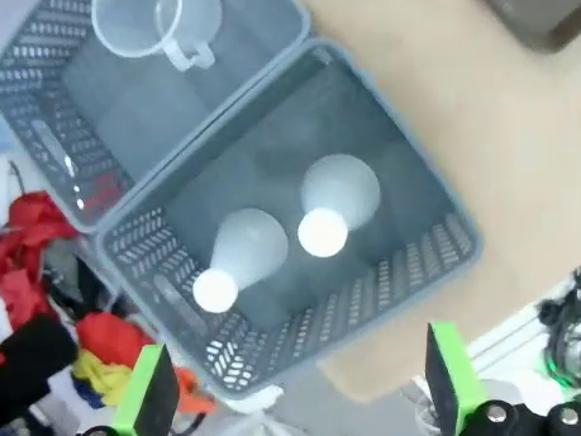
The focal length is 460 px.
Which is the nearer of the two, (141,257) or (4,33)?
(141,257)

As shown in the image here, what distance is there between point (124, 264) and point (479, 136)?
0.391 meters

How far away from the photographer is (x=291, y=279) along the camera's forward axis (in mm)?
532

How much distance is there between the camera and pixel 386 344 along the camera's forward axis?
21.32 inches

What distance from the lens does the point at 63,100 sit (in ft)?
1.679

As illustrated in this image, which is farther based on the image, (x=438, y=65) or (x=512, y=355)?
(x=512, y=355)

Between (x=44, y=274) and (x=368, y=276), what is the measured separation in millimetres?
1448

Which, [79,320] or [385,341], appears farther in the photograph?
[79,320]

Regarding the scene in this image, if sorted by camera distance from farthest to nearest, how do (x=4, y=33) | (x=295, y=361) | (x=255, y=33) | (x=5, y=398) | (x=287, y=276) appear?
(x=4, y=33) → (x=5, y=398) → (x=287, y=276) → (x=255, y=33) → (x=295, y=361)

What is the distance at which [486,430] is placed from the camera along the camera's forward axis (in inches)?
3.47

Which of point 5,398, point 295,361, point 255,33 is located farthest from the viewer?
point 5,398

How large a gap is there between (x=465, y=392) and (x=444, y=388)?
0.012 meters

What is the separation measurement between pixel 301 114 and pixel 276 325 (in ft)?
0.828

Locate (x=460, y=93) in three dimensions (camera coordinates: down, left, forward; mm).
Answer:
(-127, -176, 441)

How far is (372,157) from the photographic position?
1.551 ft

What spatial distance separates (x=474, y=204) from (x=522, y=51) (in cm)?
17.2

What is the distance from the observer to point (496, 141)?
44.6 centimetres

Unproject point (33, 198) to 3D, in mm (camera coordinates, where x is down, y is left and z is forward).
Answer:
(-72, 937, 1500)

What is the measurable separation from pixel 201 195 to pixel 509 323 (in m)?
0.486

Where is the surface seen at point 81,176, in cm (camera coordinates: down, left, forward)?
(-4.5, 22.8, 46.7)

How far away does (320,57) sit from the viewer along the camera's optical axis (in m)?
0.400

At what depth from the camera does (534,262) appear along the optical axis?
0.474m

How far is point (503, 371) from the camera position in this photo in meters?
0.655
